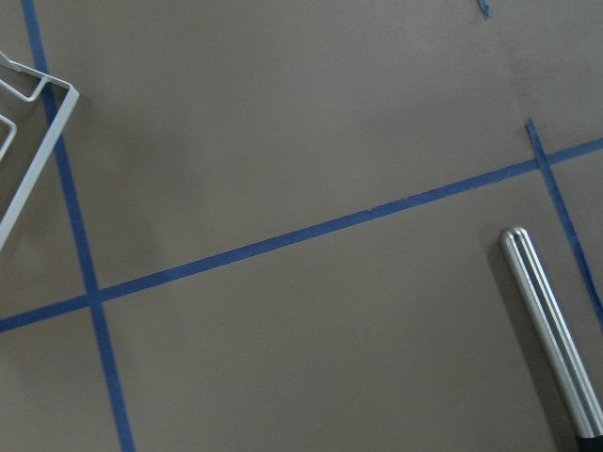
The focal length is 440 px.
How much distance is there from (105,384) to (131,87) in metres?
0.245

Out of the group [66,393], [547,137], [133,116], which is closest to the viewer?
[66,393]

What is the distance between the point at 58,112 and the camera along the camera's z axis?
364 millimetres

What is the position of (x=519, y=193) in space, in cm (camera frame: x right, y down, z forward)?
(19.3, -3.1, 38.8)

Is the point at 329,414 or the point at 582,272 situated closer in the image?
the point at 329,414

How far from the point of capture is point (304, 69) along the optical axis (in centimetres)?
39.0

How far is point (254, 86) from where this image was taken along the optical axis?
38.4 centimetres

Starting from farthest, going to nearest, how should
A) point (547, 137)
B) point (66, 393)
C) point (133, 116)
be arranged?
point (547, 137)
point (133, 116)
point (66, 393)

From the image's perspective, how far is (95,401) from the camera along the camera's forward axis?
0.335 metres

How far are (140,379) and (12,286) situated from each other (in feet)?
0.410

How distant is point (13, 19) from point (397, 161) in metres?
0.355

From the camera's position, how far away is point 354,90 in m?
0.391

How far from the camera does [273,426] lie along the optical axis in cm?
34.3

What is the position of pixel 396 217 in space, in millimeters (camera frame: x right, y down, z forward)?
(81, -9, 376)

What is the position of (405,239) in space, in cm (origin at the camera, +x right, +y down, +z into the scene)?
(8.8, 0.9, 37.4)

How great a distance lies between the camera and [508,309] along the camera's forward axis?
372mm

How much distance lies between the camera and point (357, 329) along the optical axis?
359 millimetres

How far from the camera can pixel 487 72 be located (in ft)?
1.326

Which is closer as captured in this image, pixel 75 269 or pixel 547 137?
pixel 75 269

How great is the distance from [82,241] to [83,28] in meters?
0.187

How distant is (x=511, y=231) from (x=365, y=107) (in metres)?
0.166

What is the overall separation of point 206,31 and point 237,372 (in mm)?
294

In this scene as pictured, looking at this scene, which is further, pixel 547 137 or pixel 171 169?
pixel 547 137
